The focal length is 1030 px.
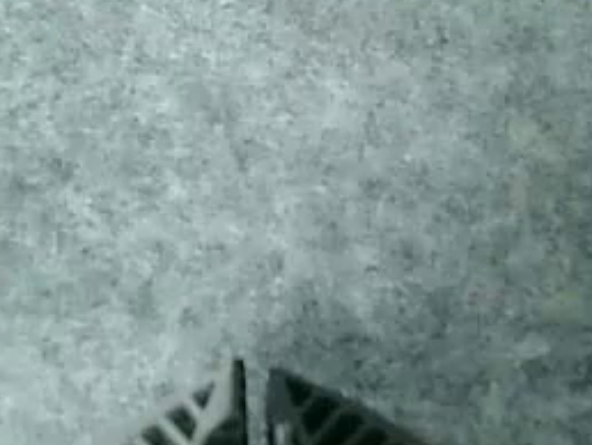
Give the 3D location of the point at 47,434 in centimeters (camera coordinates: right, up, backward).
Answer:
(-3.5, -3.0, -14.6)

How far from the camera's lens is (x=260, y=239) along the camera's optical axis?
6.07 inches

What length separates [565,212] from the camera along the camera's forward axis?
0.513 ft

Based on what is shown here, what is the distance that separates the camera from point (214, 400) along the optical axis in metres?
0.12

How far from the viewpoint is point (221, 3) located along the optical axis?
0.16 meters

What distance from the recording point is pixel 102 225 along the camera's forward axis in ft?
0.51

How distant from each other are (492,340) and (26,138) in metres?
0.08

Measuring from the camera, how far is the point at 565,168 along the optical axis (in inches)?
6.23

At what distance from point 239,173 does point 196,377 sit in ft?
0.10

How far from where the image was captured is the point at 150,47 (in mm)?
161

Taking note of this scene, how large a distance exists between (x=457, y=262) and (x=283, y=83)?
0.04 meters

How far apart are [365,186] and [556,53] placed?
1.51 inches

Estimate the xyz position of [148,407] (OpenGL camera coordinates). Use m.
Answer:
(-0.021, -0.026, -0.148)

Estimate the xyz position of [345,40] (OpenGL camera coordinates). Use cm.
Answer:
(0.8, 2.9, -16.3)

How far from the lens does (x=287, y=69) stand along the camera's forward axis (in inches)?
6.34

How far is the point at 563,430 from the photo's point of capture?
148 mm

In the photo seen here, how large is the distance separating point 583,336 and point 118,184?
2.87 inches
